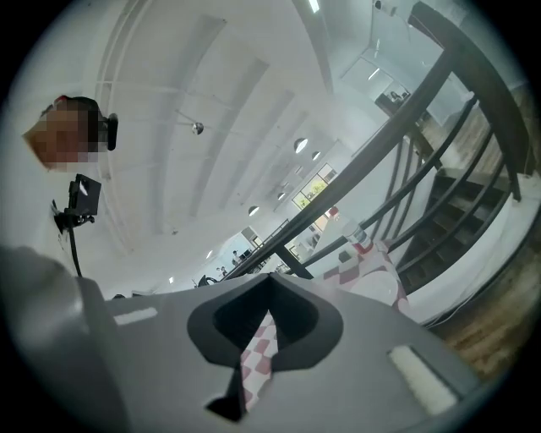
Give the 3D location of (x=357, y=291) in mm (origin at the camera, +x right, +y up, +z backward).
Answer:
(276, -251, -332)

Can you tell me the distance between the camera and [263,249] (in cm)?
79.5

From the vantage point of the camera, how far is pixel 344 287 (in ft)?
1.309

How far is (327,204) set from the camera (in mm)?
550

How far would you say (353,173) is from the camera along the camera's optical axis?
0.457 meters

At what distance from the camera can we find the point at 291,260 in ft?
2.591

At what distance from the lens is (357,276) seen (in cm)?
39.1

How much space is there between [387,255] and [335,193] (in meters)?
0.320

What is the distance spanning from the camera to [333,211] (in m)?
0.439

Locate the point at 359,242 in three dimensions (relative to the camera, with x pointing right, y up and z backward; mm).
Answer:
(313, -101, -399)

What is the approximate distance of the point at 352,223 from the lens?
0.407 metres

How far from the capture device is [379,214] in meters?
0.471

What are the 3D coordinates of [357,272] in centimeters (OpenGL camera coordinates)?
(32.2, -22.0, -40.1)
